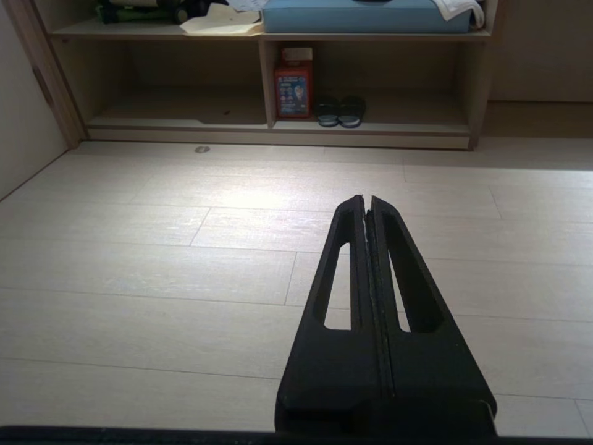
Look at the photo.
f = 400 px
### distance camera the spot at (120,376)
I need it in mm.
879 mm.

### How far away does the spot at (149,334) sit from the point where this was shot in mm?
960 mm.

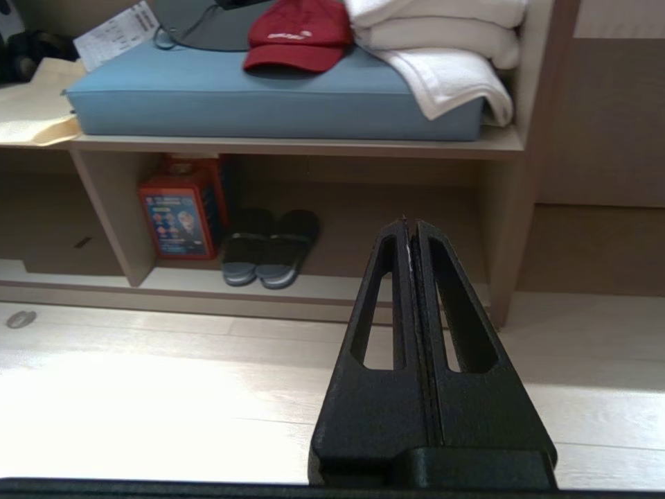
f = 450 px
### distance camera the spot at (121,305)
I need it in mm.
1095 mm.

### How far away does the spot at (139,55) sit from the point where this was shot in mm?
902 mm.

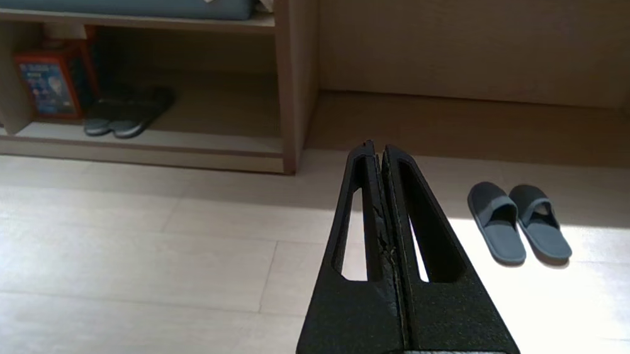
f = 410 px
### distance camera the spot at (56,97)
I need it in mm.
1253 mm.

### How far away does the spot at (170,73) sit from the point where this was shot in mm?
1537 mm.

